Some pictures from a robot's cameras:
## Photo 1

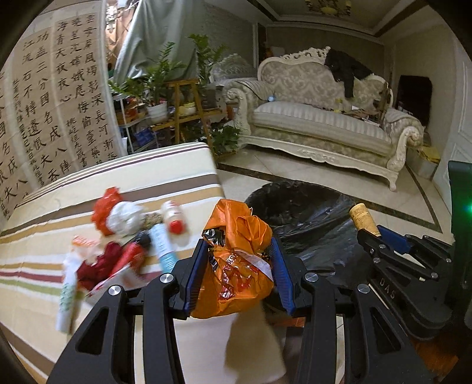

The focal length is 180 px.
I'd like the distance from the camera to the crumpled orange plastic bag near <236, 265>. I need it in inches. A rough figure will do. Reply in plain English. Approximately 4 inches.
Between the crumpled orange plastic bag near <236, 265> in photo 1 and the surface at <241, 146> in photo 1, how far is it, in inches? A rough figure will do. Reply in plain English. My estimate is 68 inches.
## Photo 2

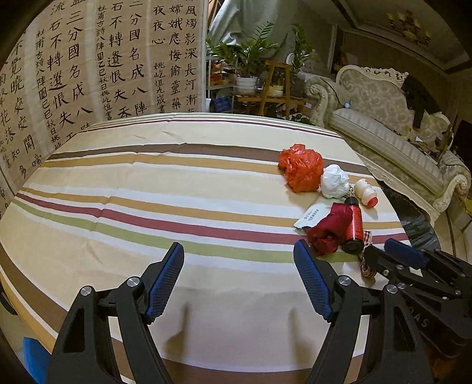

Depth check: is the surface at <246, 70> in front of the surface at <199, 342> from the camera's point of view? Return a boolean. false
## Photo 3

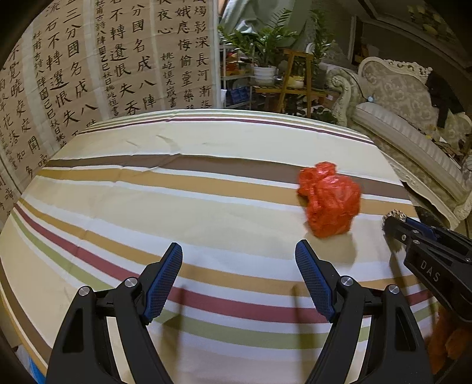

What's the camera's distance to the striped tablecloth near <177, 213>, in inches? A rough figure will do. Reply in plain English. Estimated at 7 inches.
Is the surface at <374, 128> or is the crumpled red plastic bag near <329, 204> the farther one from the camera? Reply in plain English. My answer is the surface at <374, 128>.
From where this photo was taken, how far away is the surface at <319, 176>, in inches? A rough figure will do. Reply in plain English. Approximately 6 inches.
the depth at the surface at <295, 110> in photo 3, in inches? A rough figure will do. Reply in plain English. It's about 47 inches away.
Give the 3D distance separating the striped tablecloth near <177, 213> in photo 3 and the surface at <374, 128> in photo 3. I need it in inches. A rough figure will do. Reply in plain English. Straight line: 61 inches.
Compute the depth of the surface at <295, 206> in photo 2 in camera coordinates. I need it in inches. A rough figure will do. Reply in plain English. I'd say 8 inches.
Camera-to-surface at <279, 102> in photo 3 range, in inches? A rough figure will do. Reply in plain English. 41 inches from the camera.
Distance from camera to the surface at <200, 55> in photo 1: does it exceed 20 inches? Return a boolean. true
